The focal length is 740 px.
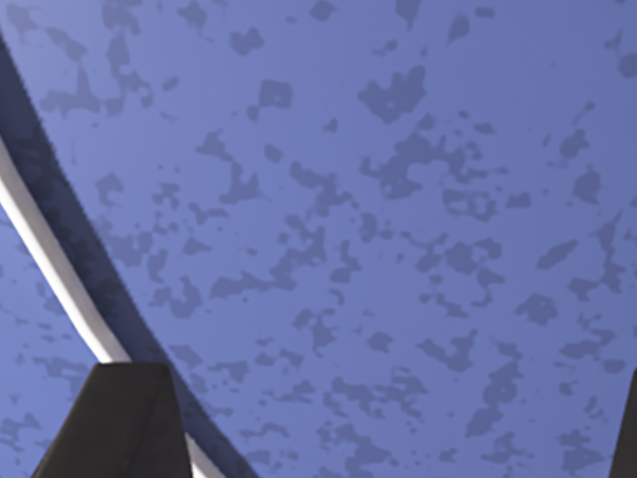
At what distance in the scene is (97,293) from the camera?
183 mm

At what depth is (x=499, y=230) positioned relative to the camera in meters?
0.16

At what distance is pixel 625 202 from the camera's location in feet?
0.50

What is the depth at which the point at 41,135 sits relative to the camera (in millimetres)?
164

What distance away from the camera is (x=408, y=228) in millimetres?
163

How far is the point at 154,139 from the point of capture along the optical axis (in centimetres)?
16.1

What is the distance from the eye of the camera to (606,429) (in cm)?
18.2

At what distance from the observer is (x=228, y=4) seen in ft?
0.48

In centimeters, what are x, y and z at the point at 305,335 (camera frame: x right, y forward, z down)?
(-0.3, 18.1, 2.4)

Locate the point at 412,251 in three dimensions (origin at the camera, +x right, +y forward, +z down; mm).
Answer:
(21, 165, 3)

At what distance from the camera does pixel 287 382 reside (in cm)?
18.9

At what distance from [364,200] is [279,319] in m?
0.04

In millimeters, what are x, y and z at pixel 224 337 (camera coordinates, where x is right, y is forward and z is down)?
(-23, 184, 24)
